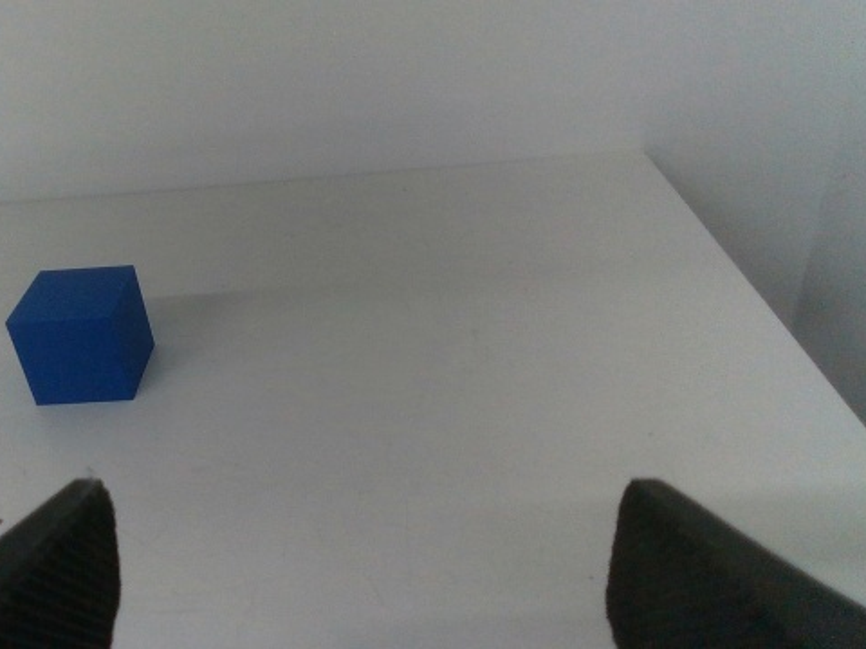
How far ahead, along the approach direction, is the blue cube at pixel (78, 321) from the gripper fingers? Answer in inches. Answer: 10.4 inches.
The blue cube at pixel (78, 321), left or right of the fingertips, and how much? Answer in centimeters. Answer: Left: 12.4 centimeters.
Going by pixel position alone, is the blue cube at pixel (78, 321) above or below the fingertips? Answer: Above.
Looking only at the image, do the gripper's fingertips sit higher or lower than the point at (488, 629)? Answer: Higher.
